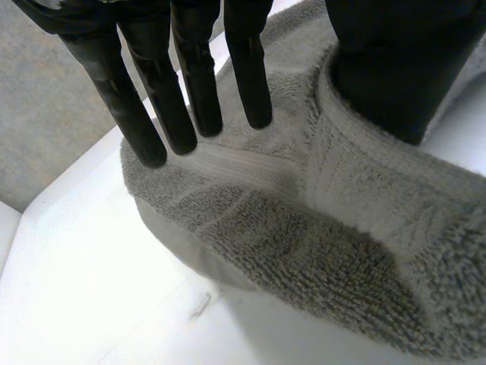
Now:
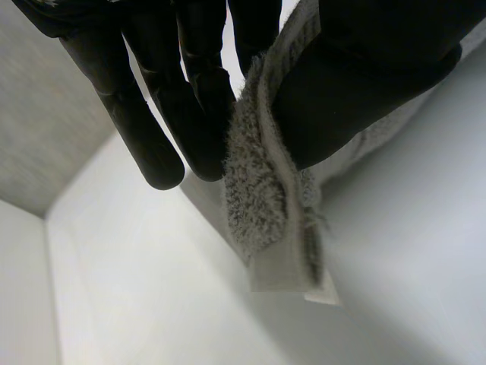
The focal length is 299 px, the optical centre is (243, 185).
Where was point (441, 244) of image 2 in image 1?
out of view
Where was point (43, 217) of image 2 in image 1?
[22, 212]
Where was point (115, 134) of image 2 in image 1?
[113, 128]
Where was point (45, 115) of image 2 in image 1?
[36, 98]
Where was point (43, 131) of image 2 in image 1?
[33, 115]
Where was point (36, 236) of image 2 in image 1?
[2, 230]
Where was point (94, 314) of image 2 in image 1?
[14, 345]
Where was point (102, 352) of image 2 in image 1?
out of view
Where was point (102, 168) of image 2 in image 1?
[89, 163]
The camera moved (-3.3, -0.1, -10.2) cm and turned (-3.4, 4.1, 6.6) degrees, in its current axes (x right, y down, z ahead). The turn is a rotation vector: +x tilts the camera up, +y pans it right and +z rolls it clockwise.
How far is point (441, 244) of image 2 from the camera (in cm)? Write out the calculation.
In image 1: out of view, so can't triangulate
Estimated depth ≈ 23.7 cm
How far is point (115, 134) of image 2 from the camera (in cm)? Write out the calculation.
In image 1: (113, 128)
Lens distortion: small
With the camera's turn undone = (113, 128) rotated by (3.4, -4.1, -6.6) degrees = (78, 124)
Parallax in x = 78 - 115 = -37 px
Pixels from centre = 78 - 243 = -165 px
Depth = (focal length · move right - pixels from centre · move ahead) / parallax = (299 · (-3.3) - (-165) · (-10.2)) / (-37) = (-986.7 - 1683) / (-37) = -2669.7 / (-37) = 72.2 cm
